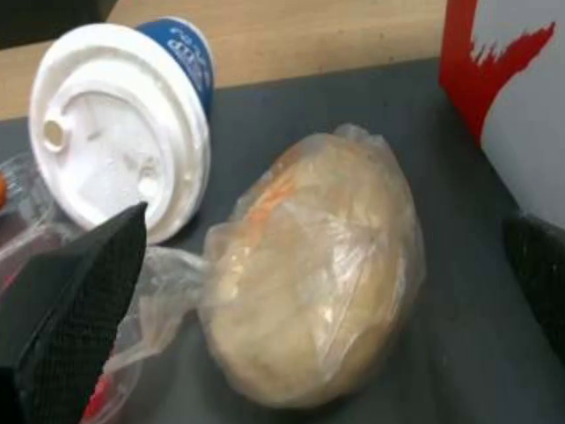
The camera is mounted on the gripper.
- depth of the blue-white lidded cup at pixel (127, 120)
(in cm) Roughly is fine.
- Roughly 20 centimeters.
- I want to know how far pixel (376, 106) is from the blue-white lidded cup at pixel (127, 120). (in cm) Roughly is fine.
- 17 centimeters or so.
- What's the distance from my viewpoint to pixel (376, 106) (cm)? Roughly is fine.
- Estimated at 30 centimeters.
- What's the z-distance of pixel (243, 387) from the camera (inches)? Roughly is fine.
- 6 inches or so.
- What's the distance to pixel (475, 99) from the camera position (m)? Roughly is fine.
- Around 0.23 meters.
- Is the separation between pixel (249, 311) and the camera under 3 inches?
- No.
